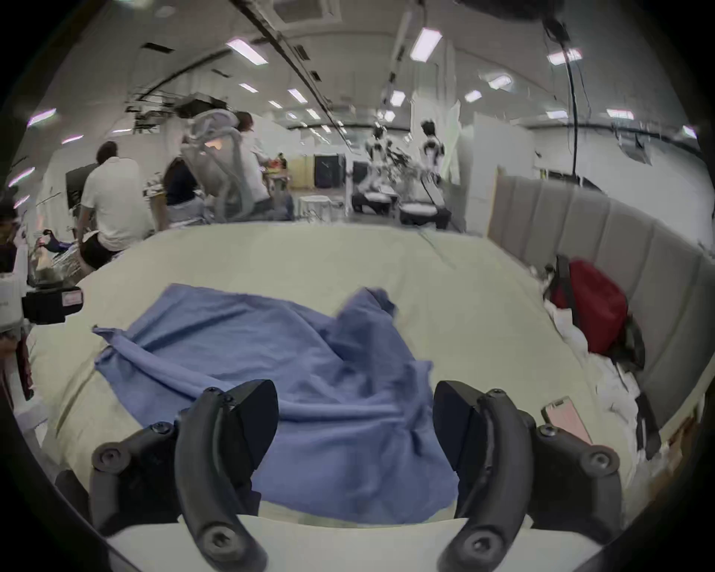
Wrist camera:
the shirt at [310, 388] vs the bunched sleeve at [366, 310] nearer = shirt
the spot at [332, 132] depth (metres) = 5.827
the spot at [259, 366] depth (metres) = 0.264
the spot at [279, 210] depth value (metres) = 1.439
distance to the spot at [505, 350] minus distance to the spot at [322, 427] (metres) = 0.115
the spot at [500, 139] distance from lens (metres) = 1.937
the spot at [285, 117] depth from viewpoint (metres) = 5.505
